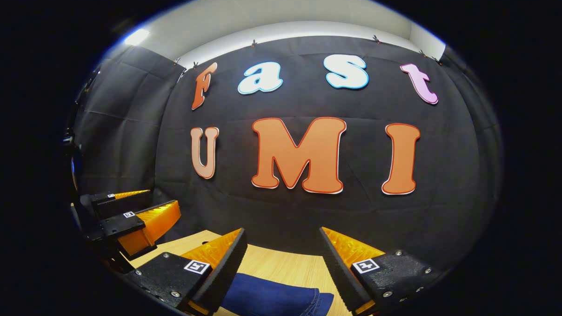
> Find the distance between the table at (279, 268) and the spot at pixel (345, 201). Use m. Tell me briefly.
I'd say 0.410 m.
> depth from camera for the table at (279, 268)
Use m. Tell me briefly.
It's roughly 0.448 m from the lens.
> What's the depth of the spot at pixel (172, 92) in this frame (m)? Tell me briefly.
The depth is 0.750 m.
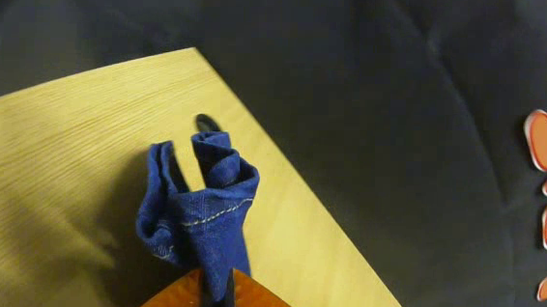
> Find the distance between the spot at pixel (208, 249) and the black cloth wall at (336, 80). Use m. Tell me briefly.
I'd say 0.381 m.
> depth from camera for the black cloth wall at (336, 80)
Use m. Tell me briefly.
It's roughly 0.444 m from the lens.
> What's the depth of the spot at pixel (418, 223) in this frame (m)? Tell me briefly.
The depth is 0.553 m.
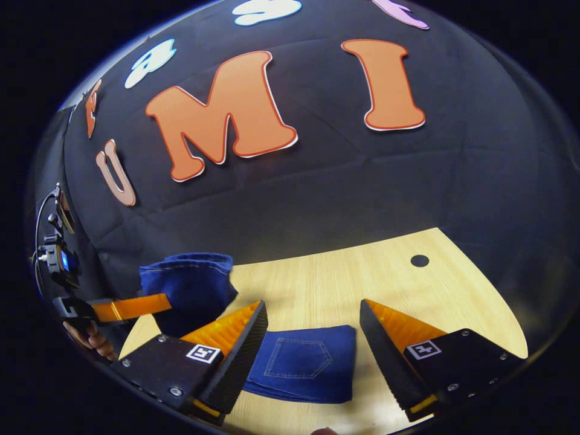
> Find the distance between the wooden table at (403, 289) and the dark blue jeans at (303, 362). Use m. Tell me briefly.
I'd say 0.286 m.
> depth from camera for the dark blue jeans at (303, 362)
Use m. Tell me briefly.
It's roughly 0.257 m from the lens.
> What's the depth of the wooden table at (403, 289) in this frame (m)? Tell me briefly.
The depth is 0.361 m.
